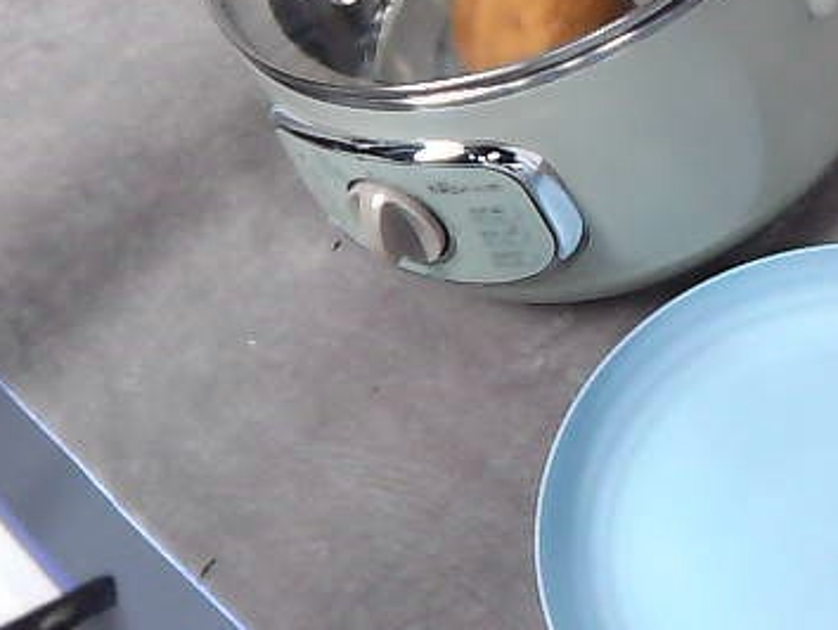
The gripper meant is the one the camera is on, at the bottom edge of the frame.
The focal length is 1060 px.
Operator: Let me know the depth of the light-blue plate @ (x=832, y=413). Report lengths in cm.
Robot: 37.0 cm
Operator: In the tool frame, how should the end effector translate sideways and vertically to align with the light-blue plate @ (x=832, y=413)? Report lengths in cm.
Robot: 11.5 cm right, 6.6 cm down
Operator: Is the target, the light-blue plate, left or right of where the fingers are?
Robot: right
